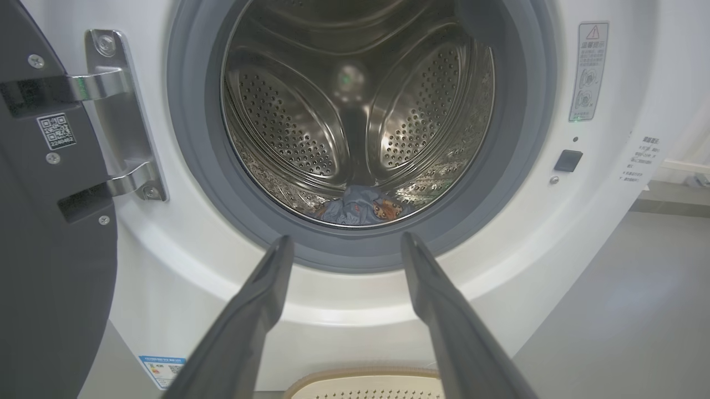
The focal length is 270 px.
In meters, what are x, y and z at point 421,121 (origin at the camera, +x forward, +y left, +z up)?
(0.535, -0.134, 0.138)

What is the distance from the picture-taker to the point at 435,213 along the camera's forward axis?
32.5 cm

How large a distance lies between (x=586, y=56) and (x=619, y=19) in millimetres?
32

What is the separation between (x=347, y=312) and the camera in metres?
0.355

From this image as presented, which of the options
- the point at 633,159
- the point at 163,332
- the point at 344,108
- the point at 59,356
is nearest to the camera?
the point at 59,356

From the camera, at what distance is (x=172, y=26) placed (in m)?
0.179

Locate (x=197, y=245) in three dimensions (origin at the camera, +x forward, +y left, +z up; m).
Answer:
(0.281, 0.160, -0.056)

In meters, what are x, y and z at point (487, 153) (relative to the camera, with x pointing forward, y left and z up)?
(0.277, -0.136, 0.039)

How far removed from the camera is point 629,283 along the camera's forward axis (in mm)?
769

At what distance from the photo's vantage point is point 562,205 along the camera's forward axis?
284 mm

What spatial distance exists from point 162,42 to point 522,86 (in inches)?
10.73

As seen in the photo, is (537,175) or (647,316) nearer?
(537,175)

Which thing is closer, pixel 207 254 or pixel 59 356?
pixel 59 356

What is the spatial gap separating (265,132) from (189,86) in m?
0.339

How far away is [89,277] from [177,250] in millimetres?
85

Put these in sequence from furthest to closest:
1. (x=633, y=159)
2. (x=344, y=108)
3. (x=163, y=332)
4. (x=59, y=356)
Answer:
(x=344, y=108), (x=163, y=332), (x=633, y=159), (x=59, y=356)

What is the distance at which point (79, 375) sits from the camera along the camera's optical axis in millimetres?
205

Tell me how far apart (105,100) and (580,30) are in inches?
13.82

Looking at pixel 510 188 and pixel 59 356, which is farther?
pixel 510 188

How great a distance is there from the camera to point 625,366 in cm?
54.7

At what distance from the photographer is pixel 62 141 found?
162 millimetres

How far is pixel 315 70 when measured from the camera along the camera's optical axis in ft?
1.624

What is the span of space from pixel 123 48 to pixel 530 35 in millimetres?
289
